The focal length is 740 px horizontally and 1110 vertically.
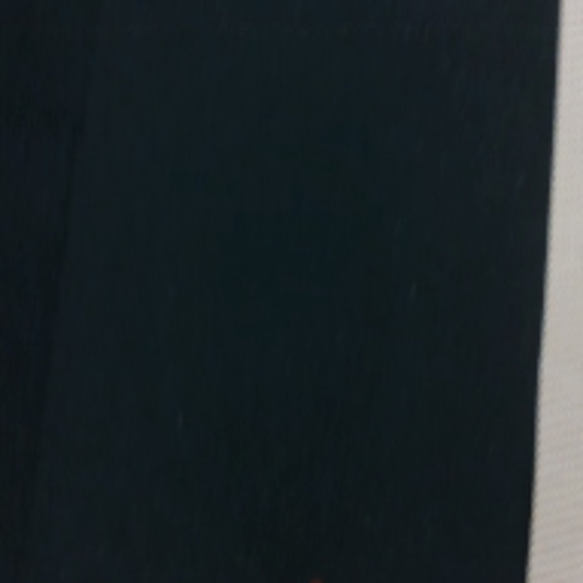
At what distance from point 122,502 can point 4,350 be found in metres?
0.047

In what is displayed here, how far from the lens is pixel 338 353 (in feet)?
0.751

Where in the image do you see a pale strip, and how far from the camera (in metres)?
[581,253], 0.233 metres

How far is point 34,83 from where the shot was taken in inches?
9.06

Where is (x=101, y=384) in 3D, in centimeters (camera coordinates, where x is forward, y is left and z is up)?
(22.6, 5.7, -1.9)

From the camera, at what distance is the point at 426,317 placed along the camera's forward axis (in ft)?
0.756

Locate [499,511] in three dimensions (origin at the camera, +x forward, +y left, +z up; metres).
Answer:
(0.228, -0.063, -0.044)

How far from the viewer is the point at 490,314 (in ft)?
0.758

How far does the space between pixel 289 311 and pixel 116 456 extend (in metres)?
0.060

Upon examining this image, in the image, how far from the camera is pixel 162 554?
22.4cm

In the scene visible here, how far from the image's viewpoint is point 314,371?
228 millimetres

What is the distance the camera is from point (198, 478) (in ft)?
0.740

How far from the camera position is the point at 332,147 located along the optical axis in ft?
0.765
